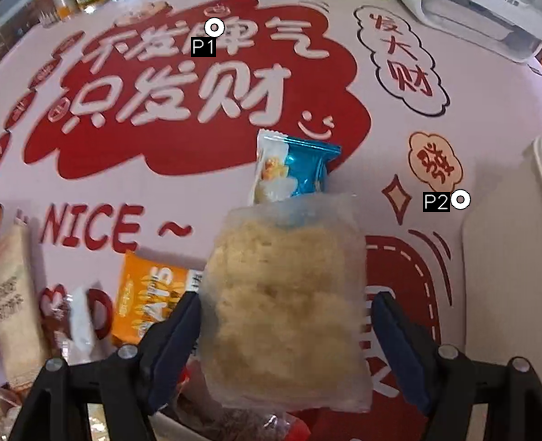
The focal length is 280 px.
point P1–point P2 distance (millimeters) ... 277
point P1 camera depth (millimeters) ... 236
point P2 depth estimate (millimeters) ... 158
